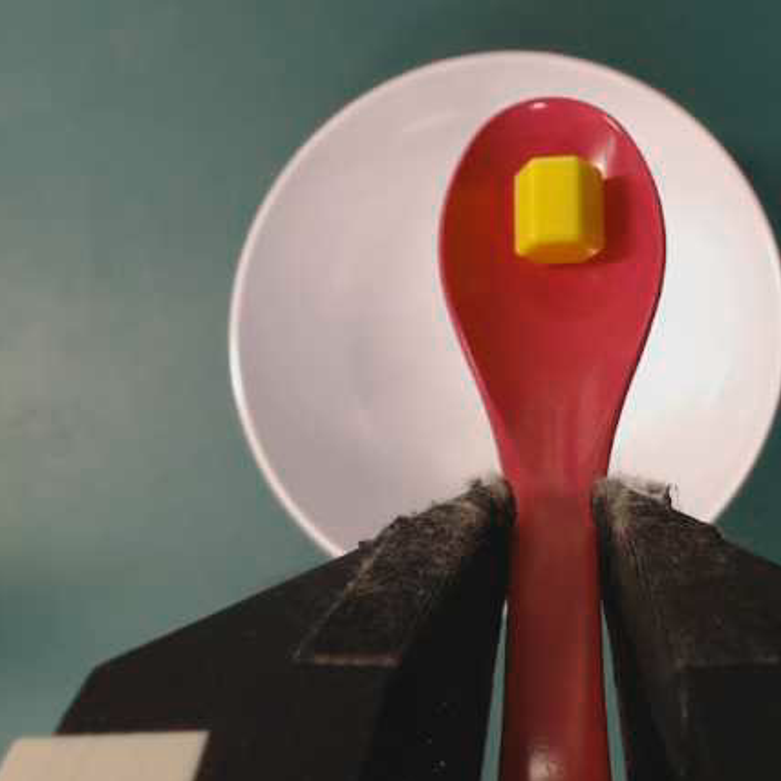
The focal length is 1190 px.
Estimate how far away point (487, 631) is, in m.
0.121
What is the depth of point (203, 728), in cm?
7.9
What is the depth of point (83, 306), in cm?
39.5
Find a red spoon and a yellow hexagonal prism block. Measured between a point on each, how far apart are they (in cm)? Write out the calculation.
Red spoon: at (551, 330), depth ~ 15.5 cm
Yellow hexagonal prism block: at (556, 205), depth ~ 15.3 cm
Gap across the image ~ 1.6 cm
Depth gap = 15.5 - 15.3 = 0.2 cm
Straight-line distance = sqrt(gap across the image**2 + depth gap**2) = sqrt(1.6**2 + 0.2**2) = 1.6 cm
